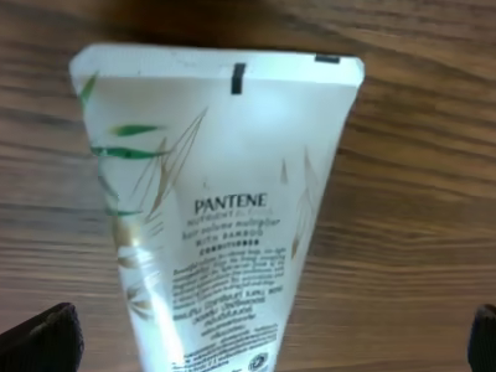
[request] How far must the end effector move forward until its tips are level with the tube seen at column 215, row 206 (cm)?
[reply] 2.5
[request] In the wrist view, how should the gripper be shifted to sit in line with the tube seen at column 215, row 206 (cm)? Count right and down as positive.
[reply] -1.6, -1.9
